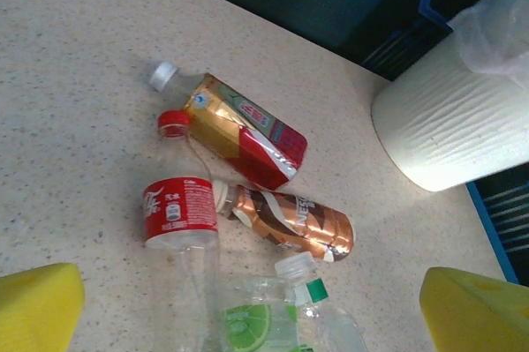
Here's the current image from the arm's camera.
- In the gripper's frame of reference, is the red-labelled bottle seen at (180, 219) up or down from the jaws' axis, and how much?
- Down by 3.6 inches.
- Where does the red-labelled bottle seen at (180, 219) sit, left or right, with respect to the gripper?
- Left.
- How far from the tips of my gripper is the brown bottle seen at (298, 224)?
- About 10.0 inches.
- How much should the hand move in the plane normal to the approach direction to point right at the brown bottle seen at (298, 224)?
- Right by 1.8 inches, down by 5.6 inches.
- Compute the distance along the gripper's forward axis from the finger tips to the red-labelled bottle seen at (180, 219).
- About 5.9 inches.
